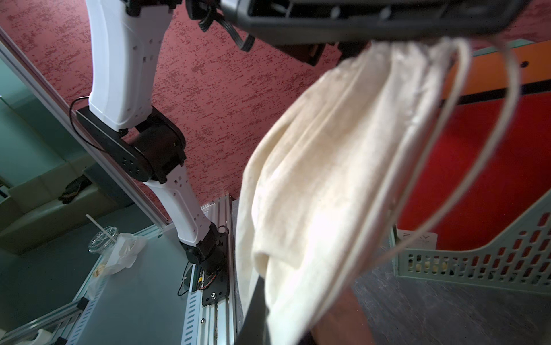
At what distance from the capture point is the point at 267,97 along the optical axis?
27.20 inches

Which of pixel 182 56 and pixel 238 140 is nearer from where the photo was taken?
pixel 182 56

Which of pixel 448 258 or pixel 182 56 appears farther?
pixel 182 56

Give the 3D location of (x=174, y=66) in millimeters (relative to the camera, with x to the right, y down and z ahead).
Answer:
(-298, -292, 592)

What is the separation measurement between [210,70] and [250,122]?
7.97 inches

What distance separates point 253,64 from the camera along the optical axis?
636 millimetres

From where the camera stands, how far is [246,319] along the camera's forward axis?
6.5cm

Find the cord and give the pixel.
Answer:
(478, 164)

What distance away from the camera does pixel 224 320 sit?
0.439 metres

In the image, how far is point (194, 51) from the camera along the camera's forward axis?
0.586 metres

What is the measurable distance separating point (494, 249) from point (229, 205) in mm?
693

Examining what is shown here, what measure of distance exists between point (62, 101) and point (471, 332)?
1052mm

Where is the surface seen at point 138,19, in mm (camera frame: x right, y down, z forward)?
(-129, -134, 187)

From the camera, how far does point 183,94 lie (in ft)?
2.068

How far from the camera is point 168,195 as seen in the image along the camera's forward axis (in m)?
0.351

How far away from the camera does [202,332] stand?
437 millimetres

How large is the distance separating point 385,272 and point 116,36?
54.8 cm

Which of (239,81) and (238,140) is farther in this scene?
(238,140)
